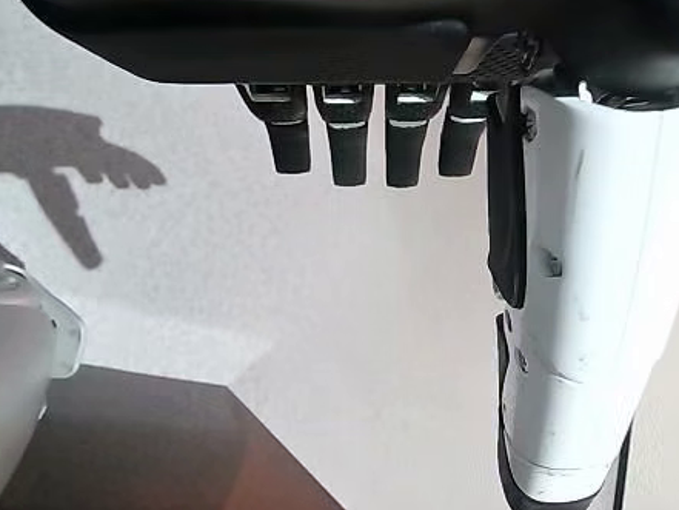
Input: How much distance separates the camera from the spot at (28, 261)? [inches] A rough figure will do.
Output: 21
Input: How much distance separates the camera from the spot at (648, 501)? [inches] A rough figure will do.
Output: 55
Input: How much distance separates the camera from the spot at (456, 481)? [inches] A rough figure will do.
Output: 42
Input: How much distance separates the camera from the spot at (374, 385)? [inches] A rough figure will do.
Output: 35
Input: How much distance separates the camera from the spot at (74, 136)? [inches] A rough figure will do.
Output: 21
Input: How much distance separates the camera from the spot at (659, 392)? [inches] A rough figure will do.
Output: 58
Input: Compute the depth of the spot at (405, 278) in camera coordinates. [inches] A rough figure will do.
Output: 36
